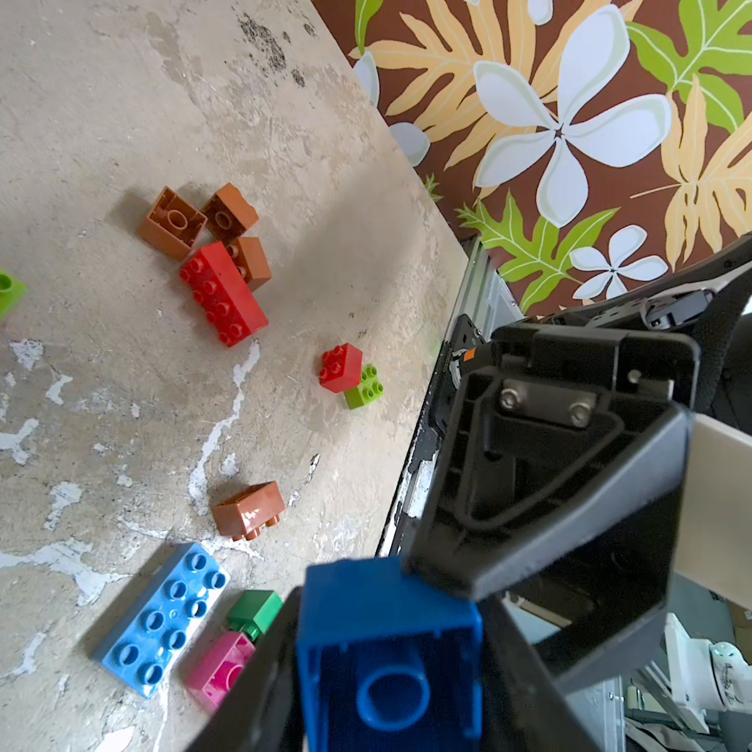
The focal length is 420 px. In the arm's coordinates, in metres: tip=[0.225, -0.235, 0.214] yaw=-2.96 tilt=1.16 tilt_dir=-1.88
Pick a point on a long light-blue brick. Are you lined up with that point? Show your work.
Long light-blue brick: at (163, 620)
Where the gripper would land, going straight down: (106, 602)
Error right in the image ~ 0.022 m
Error up in the image ~ -0.007 m
Image right, in the arm's axes = (cos(yaw), sin(yaw)) = (cos(-2.96), sin(-2.96)) = (-0.984, -0.181)
Image up, in the arm's axes = (-sin(yaw), cos(yaw)) = (0.181, -0.984)
Move = error right * image right + error up * image up = 0.022 * (-0.984, -0.181) + (-0.007) * (0.181, -0.984) = (-0.023, 0.003) m
Target = tip + move = (0.225, -0.235) + (-0.023, 0.003) = (0.202, -0.232) m
Distance to move = sqrt((-0.023)**2 + 0.003**2) = 0.023 m
Lined up (within 0.02 m)? 0.023 >= 0.02, so no
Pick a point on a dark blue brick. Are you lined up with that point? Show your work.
Dark blue brick: at (391, 650)
Where the gripper would land, going straight down: (106, 602)
Error right in the image ~ -0.014 m (measured parallel to the ground, though from here the point appears right of the landing spot)
Error up in the image ~ -0.007 m
Image right, in the arm's axes = (cos(yaw), sin(yaw)) = (cos(-2.96), sin(-2.96)) = (-0.984, -0.181)
Image up, in the arm's axes = (-sin(yaw), cos(yaw)) = (0.181, -0.984)
Move = error right * image right + error up * image up = -0.014 * (-0.984, -0.181) + (-0.007) * (0.181, -0.984) = (0.013, 0.009) m
Target = tip + move = (0.225, -0.235) + (0.013, 0.009) = (0.238, -0.226) m
Distance to move = sqrt(0.013**2 + 0.009**2) = 0.016 m
Lined up (within 0.02 m)? 0.016 < 0.02, so yes
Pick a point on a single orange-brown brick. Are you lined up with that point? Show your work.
Single orange-brown brick: at (250, 512)
Where the gripper would land, going straight down: (106, 602)
Error right in the image ~ 0.058 m
Error up in the image ~ 0.046 m
Image right, in the arm's axes = (cos(yaw), sin(yaw)) = (cos(-2.96), sin(-2.96)) = (-0.984, -0.181)
Image up, in the arm's axes = (-sin(yaw), cos(yaw)) = (0.181, -0.984)
Move = error right * image right + error up * image up = 0.058 * (-0.984, -0.181) + 0.046 * (0.181, -0.984) = (-0.049, -0.056) m
Target = tip + move = (0.225, -0.235) + (-0.049, -0.056) = (0.176, -0.291) m
Distance to move = sqrt((-0.049)**2 + (-0.056)**2) = 0.074 m
Lined up (within 0.02 m)? 0.074 >= 0.02, so no
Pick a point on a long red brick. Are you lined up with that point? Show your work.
Long red brick: at (224, 304)
Where the gripper would land, going straight down: (106, 602)
Error right in the image ~ 0.018 m
Error up in the image ~ 0.173 m
Image right, in the arm's axes = (cos(yaw), sin(yaw)) = (cos(-2.96), sin(-2.96)) = (-0.984, -0.181)
Image up, in the arm's axes = (-sin(yaw), cos(yaw)) = (0.181, -0.984)
Move = error right * image right + error up * image up = 0.018 * (-0.984, -0.181) + 0.173 * (0.181, -0.984) = (0.014, -0.173) m
Target = tip + move = (0.225, -0.235) + (0.014, -0.173) = (0.239, -0.408) m
Distance to move = sqrt(0.014**2 + (-0.173)**2) = 0.174 m
Lined up (within 0.02 m)? 0.174 >= 0.02, so no
